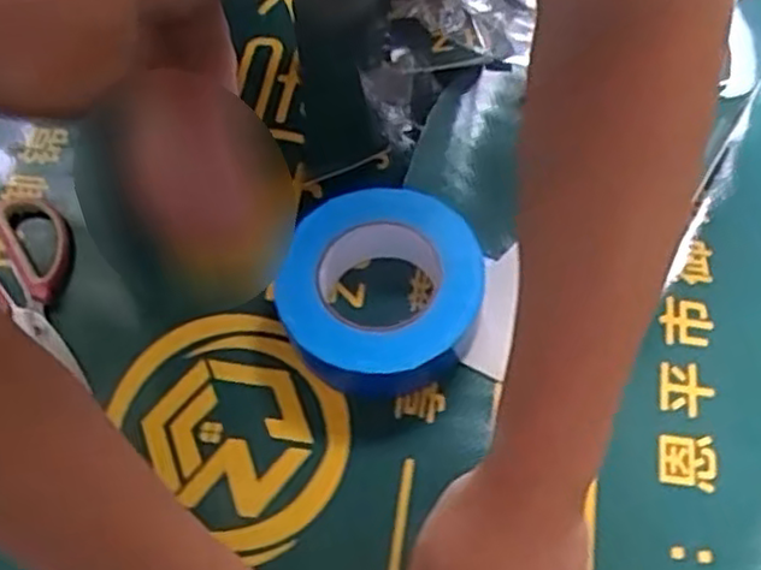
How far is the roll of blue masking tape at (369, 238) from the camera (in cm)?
54.3
